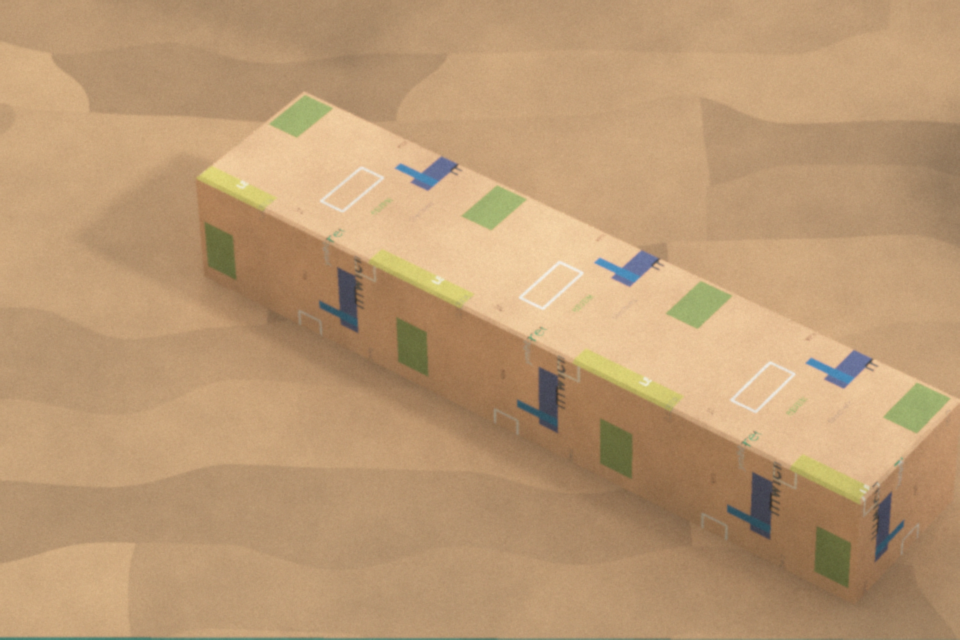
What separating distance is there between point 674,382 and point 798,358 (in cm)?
3.1

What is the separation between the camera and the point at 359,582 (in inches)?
36.87

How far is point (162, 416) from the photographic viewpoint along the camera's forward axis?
0.981m

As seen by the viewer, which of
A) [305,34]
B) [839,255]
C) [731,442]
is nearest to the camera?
[731,442]

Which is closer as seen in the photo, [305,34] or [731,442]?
[731,442]

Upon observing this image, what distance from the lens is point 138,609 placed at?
3.056ft

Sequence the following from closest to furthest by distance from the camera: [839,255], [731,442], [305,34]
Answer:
1. [731,442]
2. [839,255]
3. [305,34]

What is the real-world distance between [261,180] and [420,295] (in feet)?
0.192

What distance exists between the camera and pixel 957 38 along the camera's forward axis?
1.090 meters

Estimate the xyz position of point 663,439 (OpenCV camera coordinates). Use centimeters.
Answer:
(4.4, 2.9, 93.7)

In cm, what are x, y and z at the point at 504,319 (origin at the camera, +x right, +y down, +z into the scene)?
(0.6, 0.0, 95.4)

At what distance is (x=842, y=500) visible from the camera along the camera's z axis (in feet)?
2.979

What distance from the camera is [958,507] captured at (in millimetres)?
952

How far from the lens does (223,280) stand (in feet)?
3.332

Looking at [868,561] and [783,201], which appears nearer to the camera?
[868,561]

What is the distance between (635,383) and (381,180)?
0.326 ft

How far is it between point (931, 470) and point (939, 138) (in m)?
0.152

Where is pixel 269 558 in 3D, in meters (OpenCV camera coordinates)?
(-0.051, 0.058, 0.943)

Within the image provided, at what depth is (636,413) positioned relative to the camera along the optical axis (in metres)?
0.938

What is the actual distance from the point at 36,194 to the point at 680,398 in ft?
0.687

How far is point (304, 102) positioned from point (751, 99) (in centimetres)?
13.1

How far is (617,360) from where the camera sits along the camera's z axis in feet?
3.091
